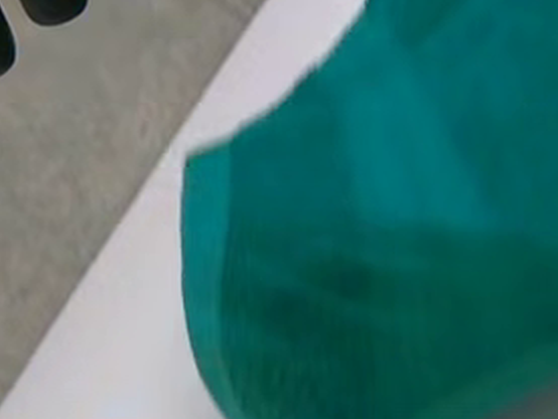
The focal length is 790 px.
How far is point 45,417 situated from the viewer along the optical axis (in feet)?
1.464

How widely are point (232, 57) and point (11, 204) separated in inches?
7.80

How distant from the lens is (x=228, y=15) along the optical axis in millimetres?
619

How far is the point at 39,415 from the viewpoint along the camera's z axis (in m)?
0.458

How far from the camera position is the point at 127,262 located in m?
0.501

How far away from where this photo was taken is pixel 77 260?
559 mm

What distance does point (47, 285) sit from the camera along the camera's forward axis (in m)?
0.548

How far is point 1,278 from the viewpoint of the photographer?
53.3 centimetres

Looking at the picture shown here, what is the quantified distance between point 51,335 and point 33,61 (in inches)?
7.46

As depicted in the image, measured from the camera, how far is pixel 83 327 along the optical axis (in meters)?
0.492

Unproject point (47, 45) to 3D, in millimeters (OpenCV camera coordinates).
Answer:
(-162, -115, 549)

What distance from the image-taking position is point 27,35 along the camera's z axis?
0.542 meters

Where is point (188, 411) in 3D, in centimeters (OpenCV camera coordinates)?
(-3.7, 8.2, 32.1)

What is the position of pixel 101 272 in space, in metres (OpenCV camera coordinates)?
(-0.120, 0.043, 0.533)
